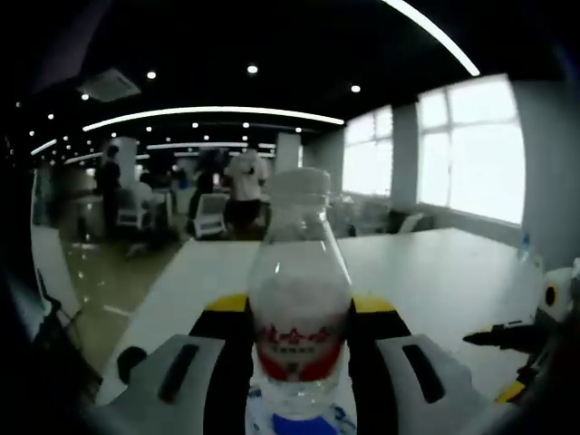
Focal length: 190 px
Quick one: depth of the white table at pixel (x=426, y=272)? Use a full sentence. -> In this image, the depth of the white table at pixel (x=426, y=272) is roughly 0.68 m.
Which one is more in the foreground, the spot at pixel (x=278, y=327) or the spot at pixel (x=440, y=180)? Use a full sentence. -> Weighing the spot at pixel (x=278, y=327) against the spot at pixel (x=440, y=180) for camera distance, the nearer is the spot at pixel (x=278, y=327).
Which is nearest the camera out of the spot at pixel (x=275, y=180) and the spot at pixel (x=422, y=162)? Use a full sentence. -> Of the spot at pixel (x=275, y=180) and the spot at pixel (x=422, y=162), the shallower in depth is the spot at pixel (x=275, y=180).
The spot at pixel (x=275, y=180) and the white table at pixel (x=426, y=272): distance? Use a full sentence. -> Between the spot at pixel (x=275, y=180) and the white table at pixel (x=426, y=272), the distance is 0.86 m.
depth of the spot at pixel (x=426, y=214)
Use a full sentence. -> The distance between the lens and the spot at pixel (x=426, y=214) is 2.35 m.
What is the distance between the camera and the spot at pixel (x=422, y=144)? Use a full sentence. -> The spot at pixel (x=422, y=144) lies at roughly 2.37 m from the camera.
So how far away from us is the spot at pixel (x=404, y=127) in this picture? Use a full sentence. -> The z-distance from the camera to the spot at pixel (x=404, y=127) is 2.63 m.
